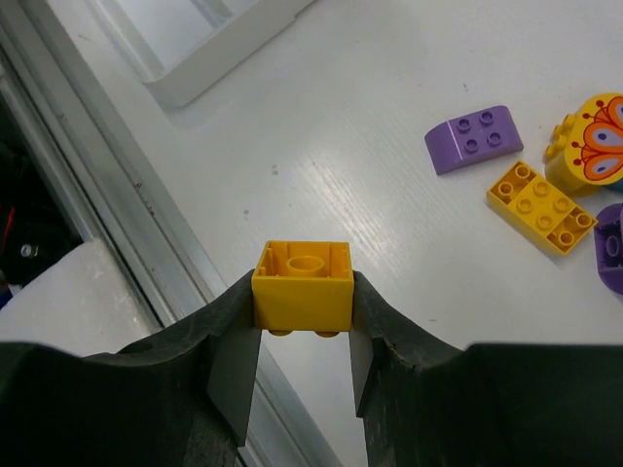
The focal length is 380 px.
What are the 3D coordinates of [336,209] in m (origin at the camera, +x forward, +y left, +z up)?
(0.290, -0.012, 0.016)

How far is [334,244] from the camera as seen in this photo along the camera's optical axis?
5.90 inches

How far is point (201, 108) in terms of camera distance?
0.326 metres

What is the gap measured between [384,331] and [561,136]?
230 millimetres

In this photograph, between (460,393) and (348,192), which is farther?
(348,192)

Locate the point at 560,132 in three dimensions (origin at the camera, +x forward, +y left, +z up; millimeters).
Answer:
(258, -164, 67)

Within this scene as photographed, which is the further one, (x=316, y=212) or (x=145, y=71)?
(x=145, y=71)

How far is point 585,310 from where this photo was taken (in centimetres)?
25.0

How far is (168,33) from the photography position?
34.4cm

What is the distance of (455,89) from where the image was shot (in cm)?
29.1

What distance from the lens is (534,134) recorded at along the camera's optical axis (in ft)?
0.903

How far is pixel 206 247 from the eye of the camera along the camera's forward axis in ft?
0.993

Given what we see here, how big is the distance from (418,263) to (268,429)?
16.4 cm

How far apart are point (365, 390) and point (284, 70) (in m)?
0.291

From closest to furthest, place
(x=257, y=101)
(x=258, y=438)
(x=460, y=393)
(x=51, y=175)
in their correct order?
(x=460, y=393) < (x=258, y=438) < (x=257, y=101) < (x=51, y=175)

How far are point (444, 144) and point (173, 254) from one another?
8.99 inches

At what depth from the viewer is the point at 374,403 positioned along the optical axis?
0.070 metres
